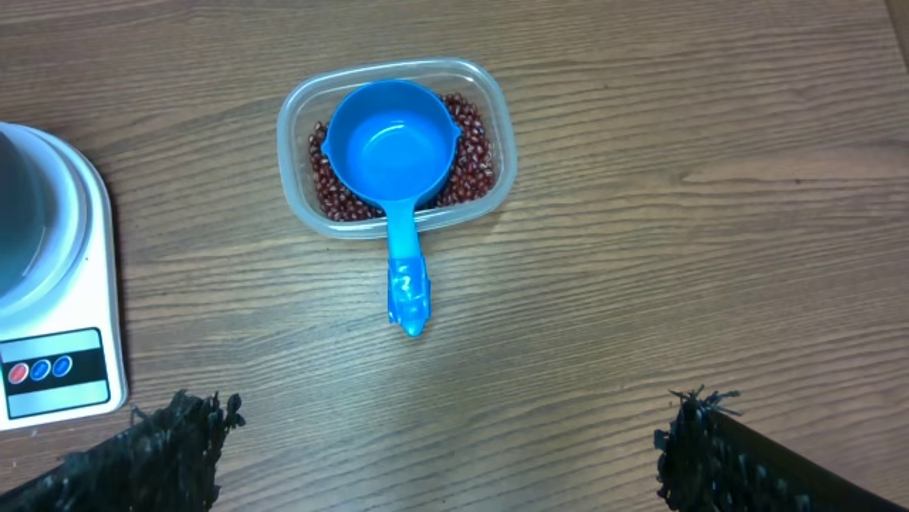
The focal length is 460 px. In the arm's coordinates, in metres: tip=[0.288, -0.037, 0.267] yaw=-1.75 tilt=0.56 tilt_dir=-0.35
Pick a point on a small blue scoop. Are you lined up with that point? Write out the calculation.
Small blue scoop: at (389, 148)
Spot straight below the gripper: (414, 340)
Gap right in the image: about -0.023 m
Gap up in the image: about 0.147 m
Image right, in the arm's axes = (cos(yaw), sin(yaw)) = (cos(-1.75), sin(-1.75)) = (-0.178, -0.984)
Image up, in the arm's axes = (-sin(yaw), cos(yaw)) = (0.984, -0.178)
Move = gap right * image right + gap up * image up = -0.023 * (-0.178, -0.984) + 0.147 * (0.984, -0.178) = (0.149, -0.004) m
New position = tip + move = (0.288, -0.037) + (0.149, -0.004) = (0.437, -0.041) m
Distance to move = sqrt(0.149^2 + (-0.004)^2) = 0.149 m
Lined up (within 0.02 m)? 0.149 >= 0.02, so no
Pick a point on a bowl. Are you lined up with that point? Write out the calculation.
Bowl: at (449, 76)
Spot straight below the gripper: (414, 340)
Gap right in the image: about 0.020 m
Gap up in the image: about 0.193 m
Image right, in the arm's axes = (cos(yaw), sin(yaw)) = (cos(-1.75), sin(-1.75)) = (-0.178, -0.984)
Image up, in the arm's axes = (-sin(yaw), cos(yaw)) = (0.984, -0.178)
Move = gap right * image right + gap up * image up = 0.020 * (-0.178, -0.984) + 0.193 * (0.984, -0.178) = (0.186, -0.054) m
New position = tip + move = (0.288, -0.037) + (0.186, -0.054) = (0.474, -0.091) m
Distance to move = sqrt(0.186^2 + (-0.054)^2) = 0.194 m
Lined up (within 0.02 m)? 0.194 >= 0.02, so no
